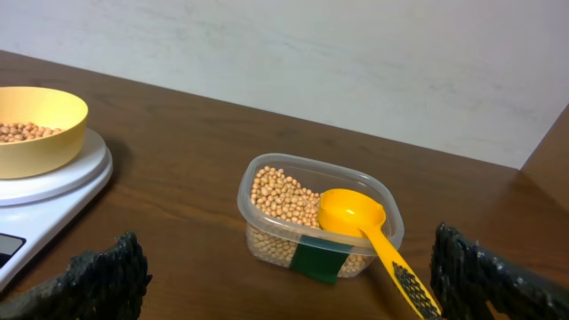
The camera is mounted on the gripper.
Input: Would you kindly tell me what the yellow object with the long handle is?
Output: It is a scoop.
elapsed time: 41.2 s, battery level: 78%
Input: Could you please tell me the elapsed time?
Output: The elapsed time is 41.2 s.
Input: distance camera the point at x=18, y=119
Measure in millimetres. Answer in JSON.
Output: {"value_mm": 311}
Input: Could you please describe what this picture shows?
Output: A clear container of small round beige pieces with a yellow scoop in it sits on a dark brown surface, with a yellow bowl on a white device to the left and dark gripper fingers at the bottom edge.
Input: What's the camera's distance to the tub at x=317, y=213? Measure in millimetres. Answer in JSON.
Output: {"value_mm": 300}
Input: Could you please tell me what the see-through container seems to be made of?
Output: Clear plastic
